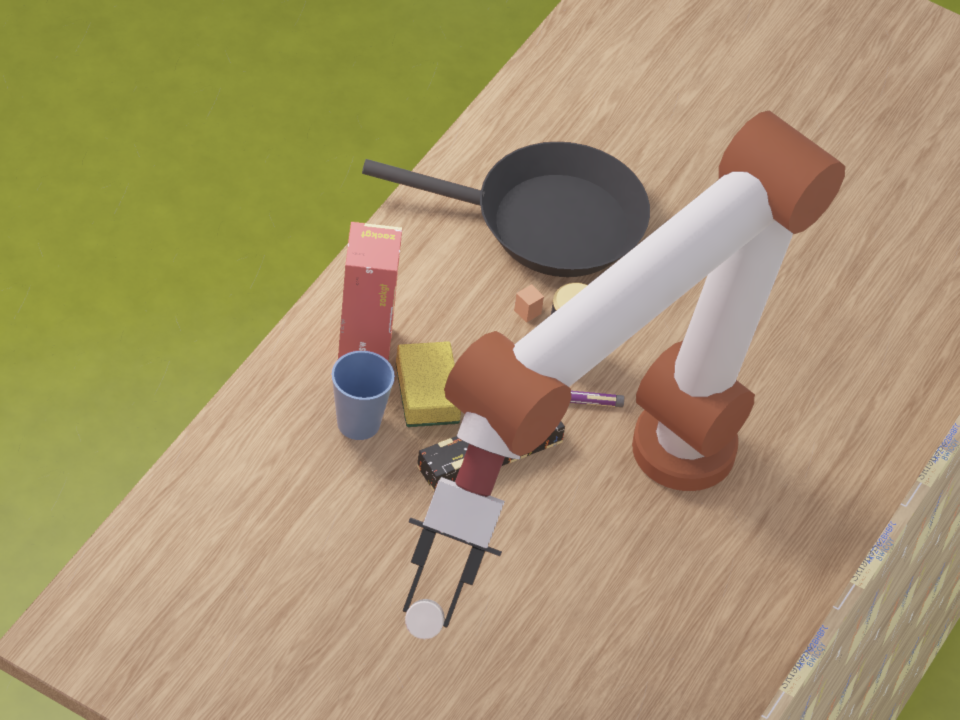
What's the extra depth of the point at (10, 214) beyond the cup at (361, 392)?
A. 0.7 meters B. 1.3 meters
-> B
What depth does the camera see the box at (369, 289) at?
A. 7.8 meters B. 29.7 meters C. 15.2 meters D. 4.0 meters
-> D
Could you check if the marker at (597, 399) is closer to the camera than 2 meters?
A. No B. Yes
-> A
How far does the pan at (550, 205) lie from the point of view of this shot?
A. 6.5 meters B. 14.7 meters C. 9.8 meters D. 4.3 meters
-> D
what depth is the point at (428, 295) at
A. 2.5 meters B. 4.2 meters C. 1.5 meters
-> B
